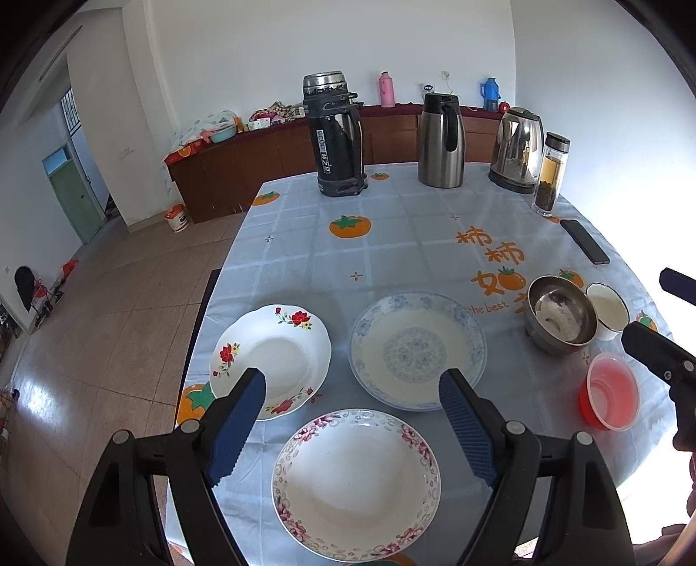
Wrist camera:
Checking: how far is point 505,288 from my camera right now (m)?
Somewhere near 0.398m.

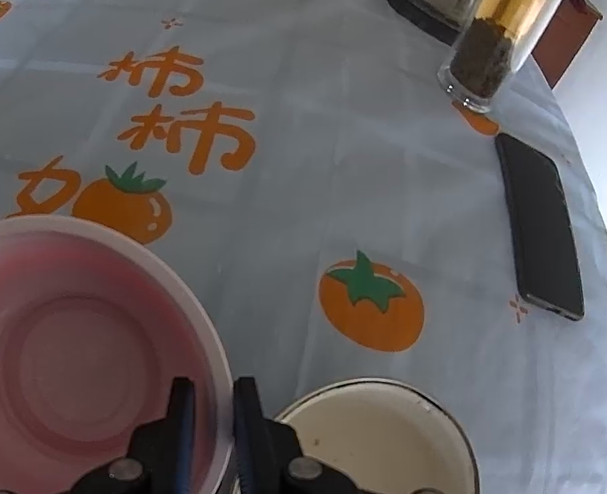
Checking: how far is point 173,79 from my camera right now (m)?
Somewhere near 0.274m.

